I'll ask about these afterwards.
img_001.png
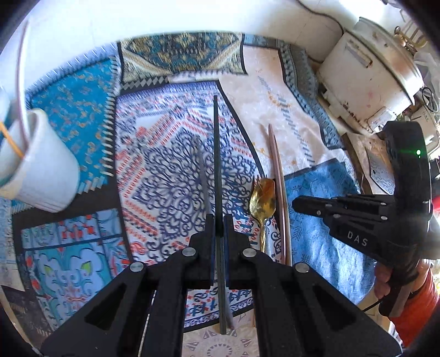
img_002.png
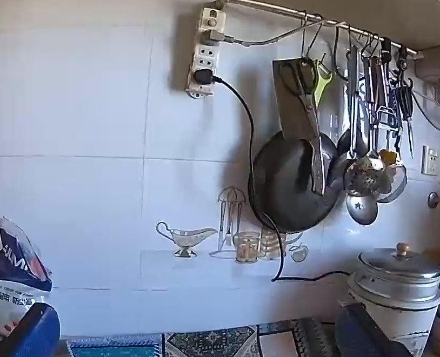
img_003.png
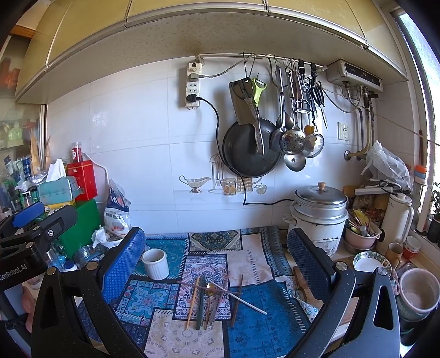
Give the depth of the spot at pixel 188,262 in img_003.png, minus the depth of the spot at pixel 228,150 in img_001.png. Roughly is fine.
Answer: 420 millimeters
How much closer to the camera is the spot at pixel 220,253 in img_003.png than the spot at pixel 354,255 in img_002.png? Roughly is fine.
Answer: 149 millimeters
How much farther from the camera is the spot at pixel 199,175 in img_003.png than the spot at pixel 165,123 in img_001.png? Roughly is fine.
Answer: 500 millimeters
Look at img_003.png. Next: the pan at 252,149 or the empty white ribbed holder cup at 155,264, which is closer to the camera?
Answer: The empty white ribbed holder cup
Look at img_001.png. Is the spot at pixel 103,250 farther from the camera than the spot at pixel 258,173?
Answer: No
